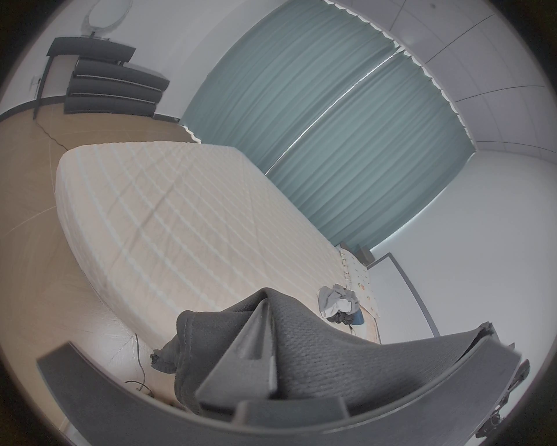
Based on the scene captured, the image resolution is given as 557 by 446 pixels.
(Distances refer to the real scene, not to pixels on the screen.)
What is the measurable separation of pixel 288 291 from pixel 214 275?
13.27 inches

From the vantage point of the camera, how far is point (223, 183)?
2.701 feet

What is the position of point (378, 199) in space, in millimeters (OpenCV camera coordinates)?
(1232, -285, 1630)

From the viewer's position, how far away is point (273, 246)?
0.772 m

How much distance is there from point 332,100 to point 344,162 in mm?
728

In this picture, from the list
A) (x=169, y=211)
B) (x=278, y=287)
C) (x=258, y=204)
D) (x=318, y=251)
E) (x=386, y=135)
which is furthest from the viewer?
(x=386, y=135)

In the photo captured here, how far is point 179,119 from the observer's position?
1.873 meters

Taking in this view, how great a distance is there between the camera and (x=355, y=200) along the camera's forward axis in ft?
5.607

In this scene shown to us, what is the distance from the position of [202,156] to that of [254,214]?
0.502 meters

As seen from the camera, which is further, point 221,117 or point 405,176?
point 221,117

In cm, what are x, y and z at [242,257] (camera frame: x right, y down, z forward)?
(-14.0, 13.6, 56.8)

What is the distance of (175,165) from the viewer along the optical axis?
0.600 metres

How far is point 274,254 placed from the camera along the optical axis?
2.419 ft

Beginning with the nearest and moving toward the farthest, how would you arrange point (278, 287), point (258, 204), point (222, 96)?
1. point (278, 287)
2. point (258, 204)
3. point (222, 96)

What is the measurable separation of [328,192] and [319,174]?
23.9cm

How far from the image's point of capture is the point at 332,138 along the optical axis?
1.517m

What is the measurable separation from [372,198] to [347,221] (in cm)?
42.5

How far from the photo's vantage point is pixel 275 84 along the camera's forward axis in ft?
4.606

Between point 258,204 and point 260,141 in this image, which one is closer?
point 258,204

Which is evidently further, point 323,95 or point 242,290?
point 323,95

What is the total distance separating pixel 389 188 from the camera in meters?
1.545

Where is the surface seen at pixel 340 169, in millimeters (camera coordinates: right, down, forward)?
(725, -622, 1622)

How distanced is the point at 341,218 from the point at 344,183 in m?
0.438
